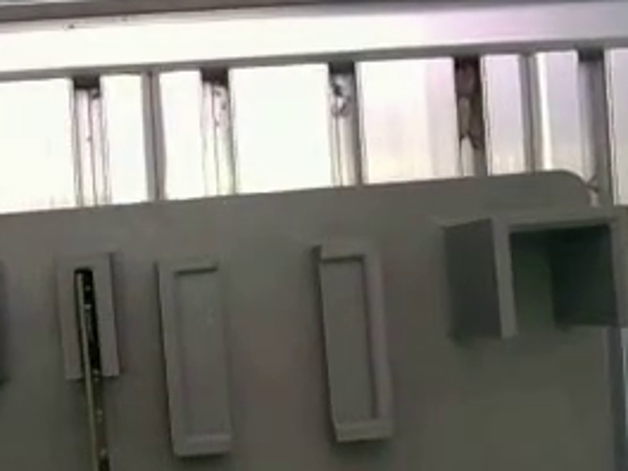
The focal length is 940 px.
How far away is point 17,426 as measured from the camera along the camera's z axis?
268mm

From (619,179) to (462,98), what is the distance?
56 mm

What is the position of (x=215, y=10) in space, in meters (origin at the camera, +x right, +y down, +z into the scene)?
(-0.031, -0.070, 0.298)

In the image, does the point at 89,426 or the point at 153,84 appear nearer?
the point at 89,426

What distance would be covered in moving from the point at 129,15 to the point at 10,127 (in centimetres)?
5.2

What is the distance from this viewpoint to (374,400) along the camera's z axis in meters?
0.28

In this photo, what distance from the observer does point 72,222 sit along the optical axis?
0.28 m

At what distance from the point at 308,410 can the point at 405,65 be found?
111 mm

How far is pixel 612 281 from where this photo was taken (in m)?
0.27

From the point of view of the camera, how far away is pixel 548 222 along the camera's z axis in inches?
10.22

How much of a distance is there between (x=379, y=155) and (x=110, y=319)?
10.1 centimetres

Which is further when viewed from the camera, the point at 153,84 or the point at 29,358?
the point at 153,84

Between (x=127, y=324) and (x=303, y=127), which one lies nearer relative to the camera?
(x=127, y=324)

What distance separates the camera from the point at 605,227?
26.6 cm

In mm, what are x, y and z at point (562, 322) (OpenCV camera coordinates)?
(74, 27, 297)

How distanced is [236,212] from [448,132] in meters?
0.07

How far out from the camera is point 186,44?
0.29 metres

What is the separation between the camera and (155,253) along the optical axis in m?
0.28

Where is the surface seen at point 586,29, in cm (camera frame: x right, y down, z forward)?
(8.4, -6.4, 31.5)

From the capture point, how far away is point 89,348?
0.26 meters

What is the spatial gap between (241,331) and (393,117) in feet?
0.27
